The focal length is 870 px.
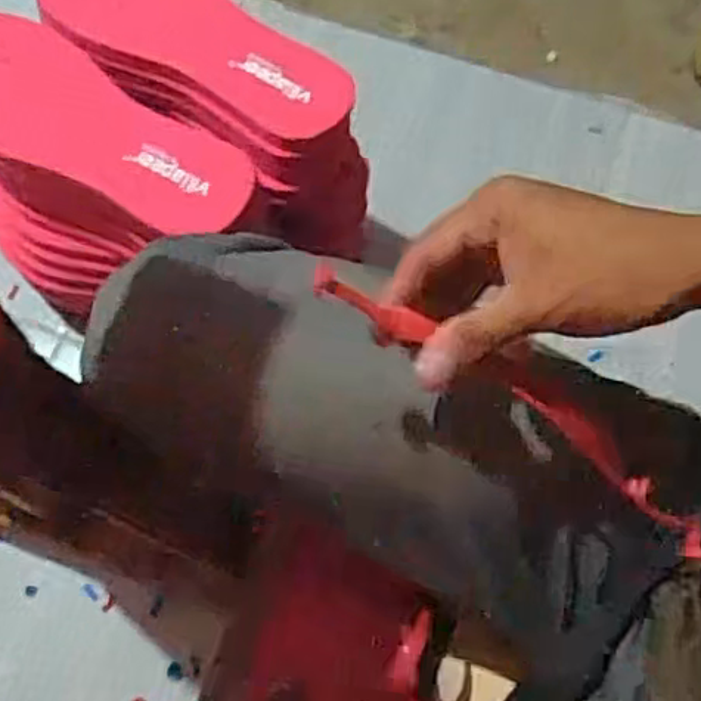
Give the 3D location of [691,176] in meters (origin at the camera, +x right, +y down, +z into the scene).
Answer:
(0.319, -0.164, 0.817)

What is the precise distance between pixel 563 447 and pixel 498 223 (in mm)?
134

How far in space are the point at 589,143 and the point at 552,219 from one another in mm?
540

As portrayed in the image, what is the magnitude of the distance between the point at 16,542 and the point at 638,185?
2.067 feet

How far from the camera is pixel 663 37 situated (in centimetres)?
101.1

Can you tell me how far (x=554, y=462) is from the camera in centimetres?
41.5

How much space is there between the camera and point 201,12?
23.29 inches

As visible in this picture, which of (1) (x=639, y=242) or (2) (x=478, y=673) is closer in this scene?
(1) (x=639, y=242)

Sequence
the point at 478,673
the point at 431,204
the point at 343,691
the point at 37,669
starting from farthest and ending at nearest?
the point at 431,204 → the point at 37,669 → the point at 478,673 → the point at 343,691

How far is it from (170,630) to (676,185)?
593mm

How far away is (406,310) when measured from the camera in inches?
13.18

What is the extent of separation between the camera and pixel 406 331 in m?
0.336

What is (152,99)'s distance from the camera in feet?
1.918

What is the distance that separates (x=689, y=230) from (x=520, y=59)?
75.1cm

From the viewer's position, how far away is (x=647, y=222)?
32.2 cm

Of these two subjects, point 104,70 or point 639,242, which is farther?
point 104,70

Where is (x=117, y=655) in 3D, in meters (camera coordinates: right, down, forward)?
(-0.172, 0.224, 0.654)

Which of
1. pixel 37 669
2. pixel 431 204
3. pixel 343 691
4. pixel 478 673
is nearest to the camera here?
pixel 343 691

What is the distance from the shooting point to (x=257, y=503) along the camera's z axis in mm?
478

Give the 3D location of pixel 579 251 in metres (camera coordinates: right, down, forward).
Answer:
(0.083, -0.036, 0.318)

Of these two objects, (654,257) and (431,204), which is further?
(431,204)

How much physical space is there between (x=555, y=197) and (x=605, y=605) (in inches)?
8.57

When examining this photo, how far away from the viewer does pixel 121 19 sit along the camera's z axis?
1.910 feet
